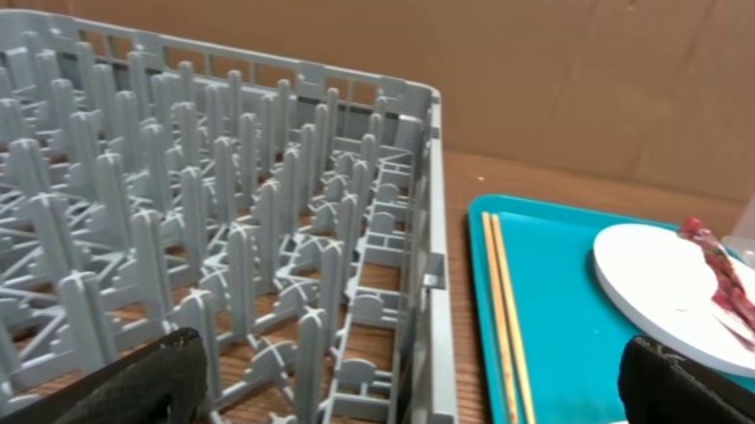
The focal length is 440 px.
> Would you need to slide right to line up with the teal tray near <578, 331>?
Yes
> How far ahead of the fingertips is the dish rack near <216, 194>, measured along the gripper's pointing direction in cm? Leave out the unit.
24.5
> Where's the dish rack near <216, 194> relative to the claw, left or right?
left
> How far does the camera sit from the teal tray near <578, 331> in cm? Leave out the unit.
34.5
